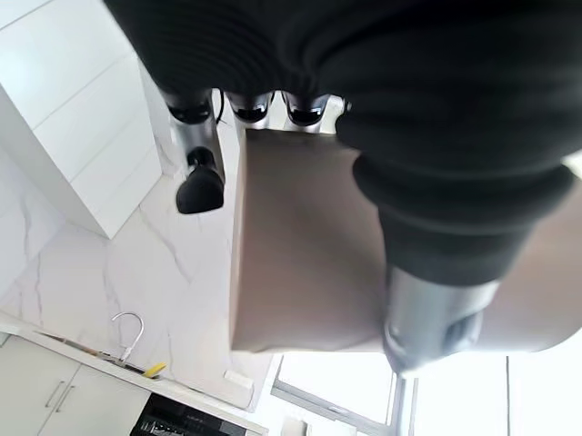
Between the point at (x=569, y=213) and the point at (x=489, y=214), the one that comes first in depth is the point at (x=489, y=214).
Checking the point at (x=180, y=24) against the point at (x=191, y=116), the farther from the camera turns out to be the point at (x=191, y=116).
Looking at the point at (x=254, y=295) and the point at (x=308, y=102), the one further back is the point at (x=308, y=102).
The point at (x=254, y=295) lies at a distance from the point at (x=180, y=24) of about seven centimetres.
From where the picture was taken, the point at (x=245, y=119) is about twelve centimetres away.
